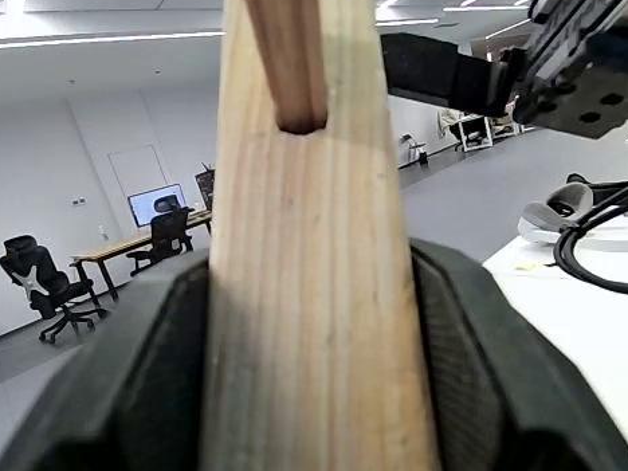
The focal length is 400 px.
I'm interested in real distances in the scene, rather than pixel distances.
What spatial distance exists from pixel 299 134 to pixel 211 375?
0.172ft

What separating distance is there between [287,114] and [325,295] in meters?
0.04

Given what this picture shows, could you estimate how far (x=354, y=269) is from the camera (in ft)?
0.25

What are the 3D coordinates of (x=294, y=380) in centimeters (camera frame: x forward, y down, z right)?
(7.0, 2.5, -0.3)

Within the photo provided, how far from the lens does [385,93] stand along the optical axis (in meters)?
0.10

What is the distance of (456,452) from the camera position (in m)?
0.06

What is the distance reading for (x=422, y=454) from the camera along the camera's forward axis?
0.07 meters

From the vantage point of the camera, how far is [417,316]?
0.08m

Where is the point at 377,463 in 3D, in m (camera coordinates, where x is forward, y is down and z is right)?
(0.066, 0.036, 0.010)

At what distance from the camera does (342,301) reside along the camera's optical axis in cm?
7.5

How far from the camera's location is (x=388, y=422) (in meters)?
0.07

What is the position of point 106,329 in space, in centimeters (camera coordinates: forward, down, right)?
(5.9, 1.4, -3.1)

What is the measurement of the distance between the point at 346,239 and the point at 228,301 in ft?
0.08

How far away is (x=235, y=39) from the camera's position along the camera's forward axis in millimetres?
101

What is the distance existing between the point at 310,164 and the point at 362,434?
0.169 feet

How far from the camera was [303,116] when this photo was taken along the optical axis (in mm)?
86

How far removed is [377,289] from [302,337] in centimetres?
1.6

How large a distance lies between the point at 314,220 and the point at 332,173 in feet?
0.04
